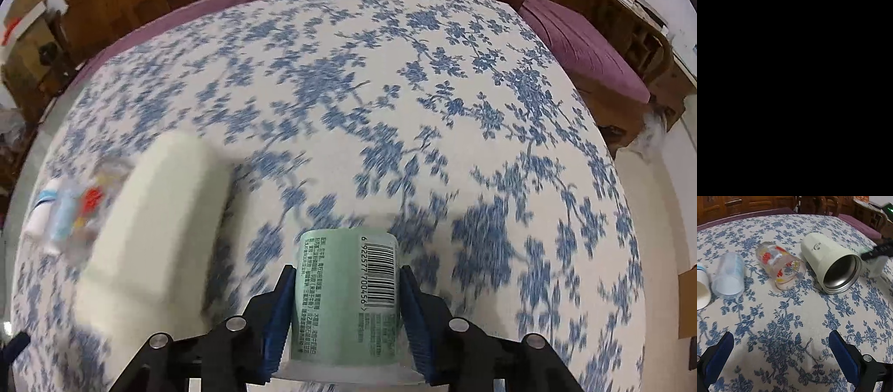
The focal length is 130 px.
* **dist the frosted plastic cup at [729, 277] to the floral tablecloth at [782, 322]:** 12cm
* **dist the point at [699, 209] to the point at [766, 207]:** 67cm
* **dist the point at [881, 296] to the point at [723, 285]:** 35cm
